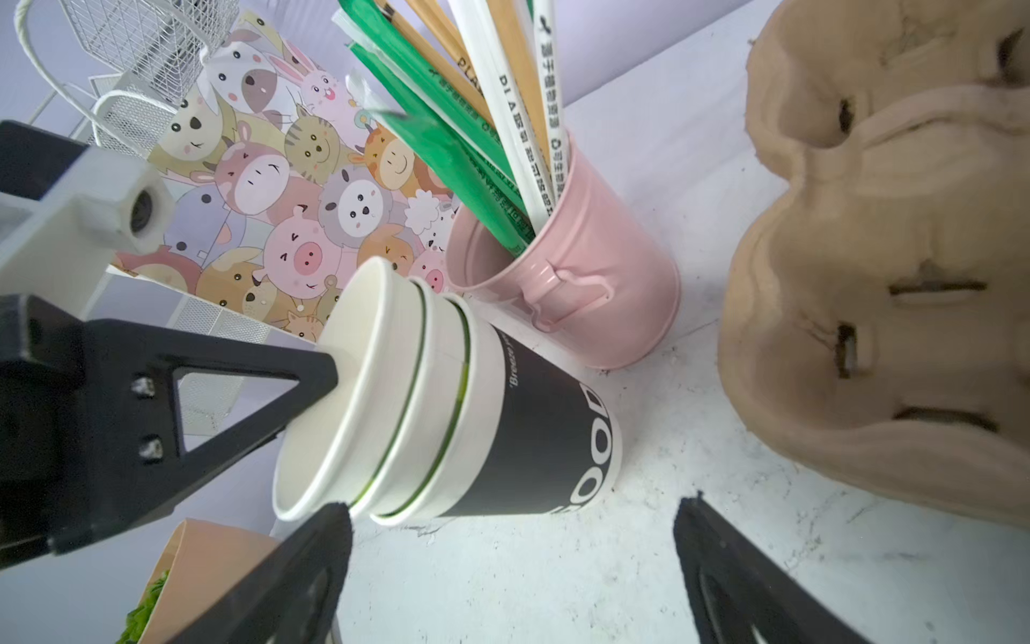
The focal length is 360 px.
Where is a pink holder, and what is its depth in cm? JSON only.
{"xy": [591, 285], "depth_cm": 17.6}
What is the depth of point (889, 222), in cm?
13.0
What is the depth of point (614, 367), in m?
0.23
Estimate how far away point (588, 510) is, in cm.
21.3
